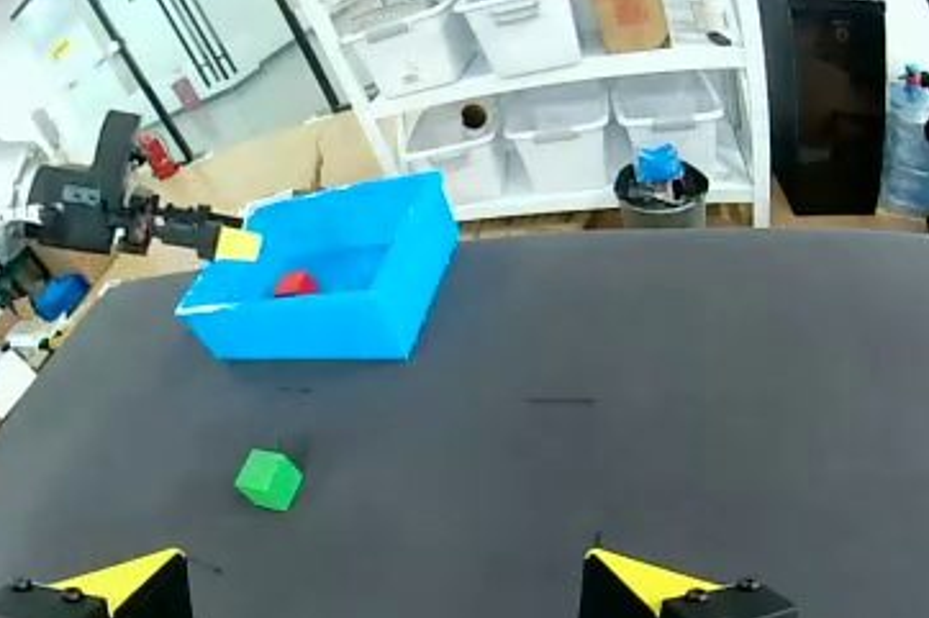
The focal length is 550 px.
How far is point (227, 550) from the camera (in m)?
0.357
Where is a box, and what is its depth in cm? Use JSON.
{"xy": [370, 316], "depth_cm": 38.9}
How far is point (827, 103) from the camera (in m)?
1.013
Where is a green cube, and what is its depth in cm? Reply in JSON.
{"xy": [270, 478], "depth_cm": 35.0}
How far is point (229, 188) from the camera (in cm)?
303.2
